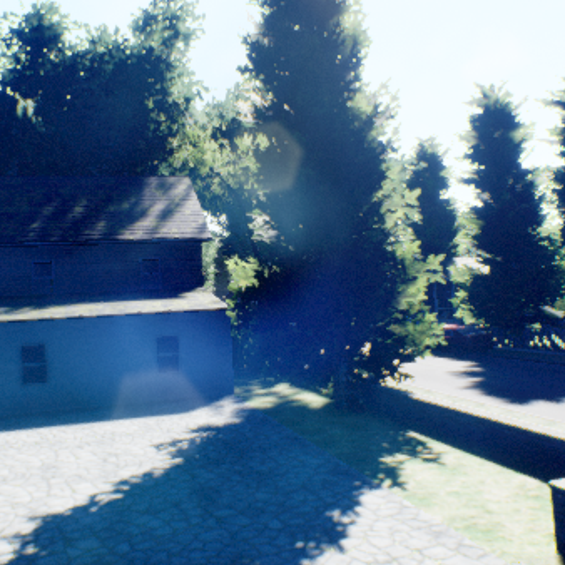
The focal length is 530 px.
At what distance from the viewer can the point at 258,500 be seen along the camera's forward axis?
1010 cm

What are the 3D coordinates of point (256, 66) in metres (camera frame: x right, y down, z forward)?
(-0.91, -7.09, 17.27)

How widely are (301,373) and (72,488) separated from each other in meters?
8.29

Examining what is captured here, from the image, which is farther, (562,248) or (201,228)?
(562,248)

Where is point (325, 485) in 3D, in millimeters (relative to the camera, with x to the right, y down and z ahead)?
(780, 3990, 10858)

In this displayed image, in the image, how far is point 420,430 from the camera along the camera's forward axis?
1493 cm

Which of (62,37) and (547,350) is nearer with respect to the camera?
(547,350)

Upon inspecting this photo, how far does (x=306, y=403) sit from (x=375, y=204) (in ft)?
23.7

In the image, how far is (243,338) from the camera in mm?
27202

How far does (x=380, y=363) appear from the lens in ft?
55.3

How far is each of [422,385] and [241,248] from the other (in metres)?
54.2

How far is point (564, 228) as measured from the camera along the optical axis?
55.8 meters

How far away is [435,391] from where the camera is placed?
787 inches

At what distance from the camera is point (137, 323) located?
802 inches

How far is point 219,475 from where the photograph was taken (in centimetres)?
1155

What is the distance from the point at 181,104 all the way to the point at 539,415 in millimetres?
30487

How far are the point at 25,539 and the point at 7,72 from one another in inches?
1745

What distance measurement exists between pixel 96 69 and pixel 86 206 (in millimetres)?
19496

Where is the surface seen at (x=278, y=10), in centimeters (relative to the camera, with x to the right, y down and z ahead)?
(-21, -924, 1801)

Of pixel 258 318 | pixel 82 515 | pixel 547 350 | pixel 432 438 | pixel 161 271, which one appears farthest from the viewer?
pixel 547 350

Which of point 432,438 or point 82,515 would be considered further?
point 432,438

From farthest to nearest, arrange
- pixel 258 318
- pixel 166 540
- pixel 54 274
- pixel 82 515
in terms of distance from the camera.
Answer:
pixel 54 274 → pixel 258 318 → pixel 82 515 → pixel 166 540

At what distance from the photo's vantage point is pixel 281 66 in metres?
17.0
